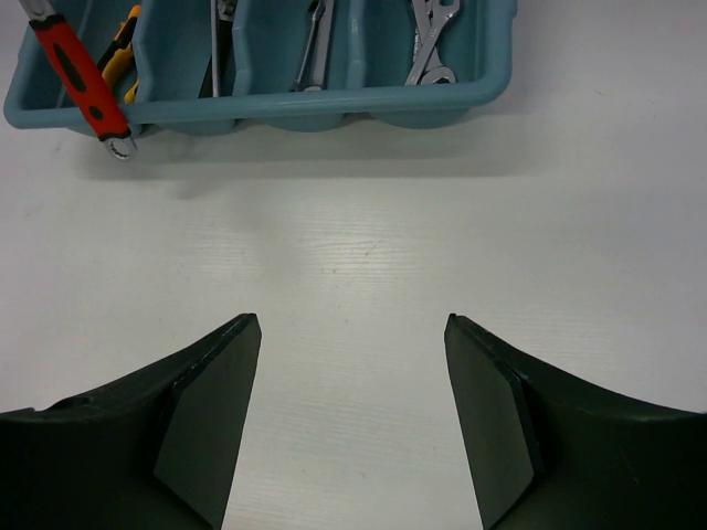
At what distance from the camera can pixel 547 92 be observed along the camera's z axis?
0.416 metres

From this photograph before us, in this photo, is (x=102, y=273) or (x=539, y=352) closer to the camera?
(x=539, y=352)

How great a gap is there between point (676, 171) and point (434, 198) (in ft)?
0.675

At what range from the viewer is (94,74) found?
1.234 feet

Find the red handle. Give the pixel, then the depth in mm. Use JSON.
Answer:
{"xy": [71, 66], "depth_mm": 366}

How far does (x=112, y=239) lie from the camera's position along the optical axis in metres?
0.491

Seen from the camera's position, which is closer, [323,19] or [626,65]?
[626,65]

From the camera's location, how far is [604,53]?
0.413 m

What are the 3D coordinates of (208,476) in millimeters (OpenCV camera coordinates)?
(-33, 50, 101)

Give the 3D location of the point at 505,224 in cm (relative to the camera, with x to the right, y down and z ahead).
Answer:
(14.1, -3.5, 39.2)

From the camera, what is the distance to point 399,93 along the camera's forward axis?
0.349 m

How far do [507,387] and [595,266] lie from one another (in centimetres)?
33.1

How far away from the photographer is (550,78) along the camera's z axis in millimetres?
419

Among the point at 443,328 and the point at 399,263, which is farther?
the point at 399,263

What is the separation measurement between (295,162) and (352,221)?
0.311 ft

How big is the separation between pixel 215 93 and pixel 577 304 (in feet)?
1.398

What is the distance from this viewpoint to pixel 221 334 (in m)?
0.124

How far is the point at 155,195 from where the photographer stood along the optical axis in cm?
49.3
